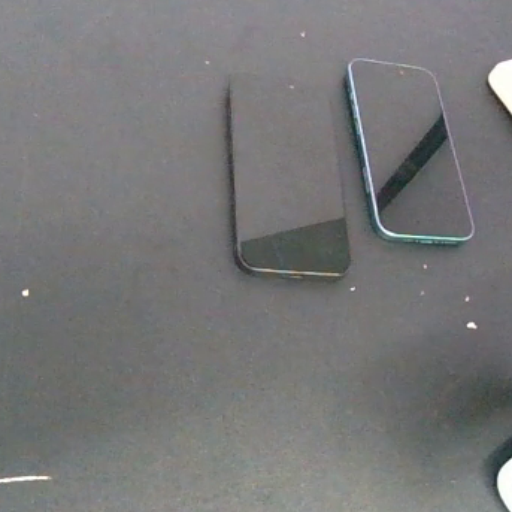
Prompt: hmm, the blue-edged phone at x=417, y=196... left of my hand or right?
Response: Right.

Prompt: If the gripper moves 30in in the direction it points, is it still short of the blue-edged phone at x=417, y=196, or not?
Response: No.

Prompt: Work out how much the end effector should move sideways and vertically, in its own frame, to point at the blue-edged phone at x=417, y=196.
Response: 4.0in right; 1.7in down.

